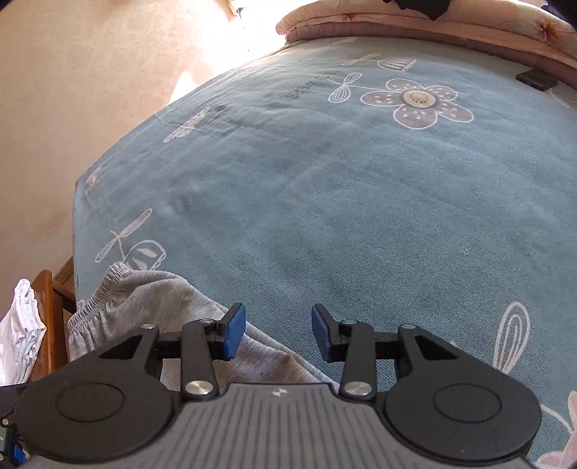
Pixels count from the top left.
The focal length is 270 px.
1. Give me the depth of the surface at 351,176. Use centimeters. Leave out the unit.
26
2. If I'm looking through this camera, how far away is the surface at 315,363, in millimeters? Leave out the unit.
165
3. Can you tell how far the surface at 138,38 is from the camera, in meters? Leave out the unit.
0.89
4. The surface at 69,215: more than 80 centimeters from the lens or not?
Yes
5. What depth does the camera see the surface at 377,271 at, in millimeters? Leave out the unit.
189
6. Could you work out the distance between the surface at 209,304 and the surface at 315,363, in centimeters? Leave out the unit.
9
